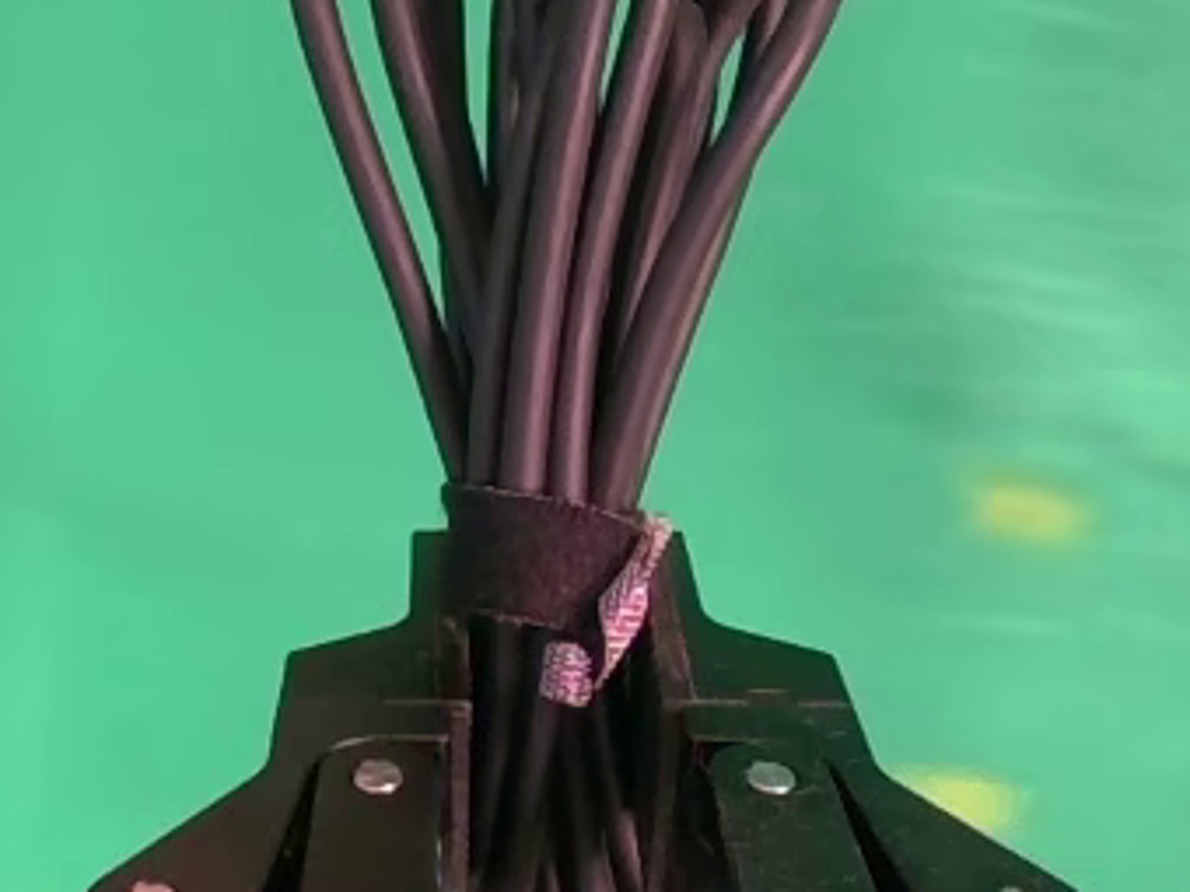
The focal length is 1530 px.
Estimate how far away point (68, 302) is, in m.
0.33
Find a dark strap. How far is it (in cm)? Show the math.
Pixel: (540, 554)
Edges: (447, 546), (616, 577)
Size in the image = √((616 − 447)² + (577 − 546)²) = 172 px
Real size ≈ 1.6 cm
Depth = focal length × real size / size in the image = 1530 × 1.6 / 172 = 14.2 cm
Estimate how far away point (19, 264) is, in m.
0.33
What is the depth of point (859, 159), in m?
0.28
